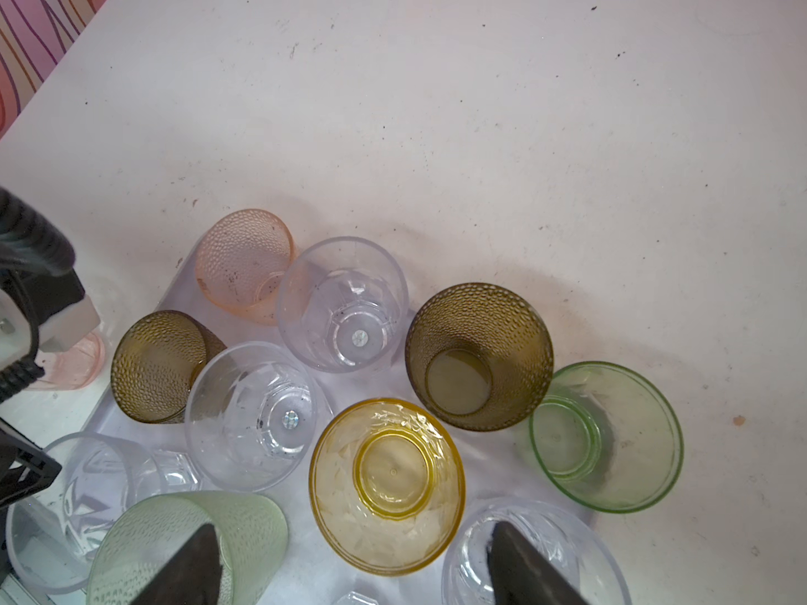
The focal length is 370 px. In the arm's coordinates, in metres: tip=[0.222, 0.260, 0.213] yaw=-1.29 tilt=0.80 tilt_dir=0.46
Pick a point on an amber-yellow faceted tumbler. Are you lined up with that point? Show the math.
Amber-yellow faceted tumbler: at (388, 483)
Going straight down, the gripper lands at: (391, 490)
Error right in the picture ≈ -0.002 m
Error up in the picture ≈ 0.004 m
Picture right, in the arm's axes = (cos(yaw), sin(yaw)) = (cos(-1.29), sin(-1.29)) = (0.277, -0.961)
Picture up, in the arm's axes = (-sin(yaw), cos(yaw)) = (0.961, 0.277)
Move = error right · picture right + error up · picture up = -0.002 · (0.277, -0.961) + 0.004 · (0.961, 0.277) = (0.003, 0.003) m
Goal = tip + move = (0.222, 0.260) + (0.003, 0.003) = (0.225, 0.263) m
Length of the move = √(0.003² + 0.003²) = 0.004 m
Lined up (within 0.02 m)? 0.004 < 0.02, so yes
